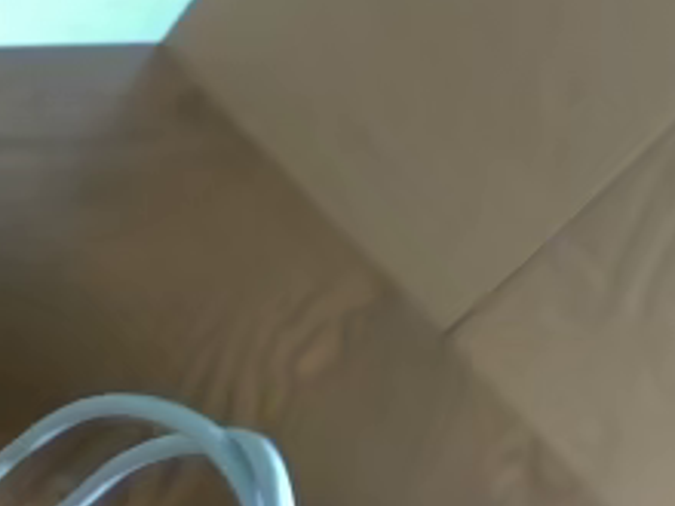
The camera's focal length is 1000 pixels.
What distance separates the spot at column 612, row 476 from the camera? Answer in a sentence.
The z-distance from the camera to the spot at column 612, row 476 is 96.2 cm.
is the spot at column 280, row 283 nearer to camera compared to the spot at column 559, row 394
yes
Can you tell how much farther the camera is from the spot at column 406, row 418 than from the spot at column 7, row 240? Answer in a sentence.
The distance from the camera to the spot at column 406, row 418 exceeds that to the spot at column 7, row 240 by 20.3 cm.
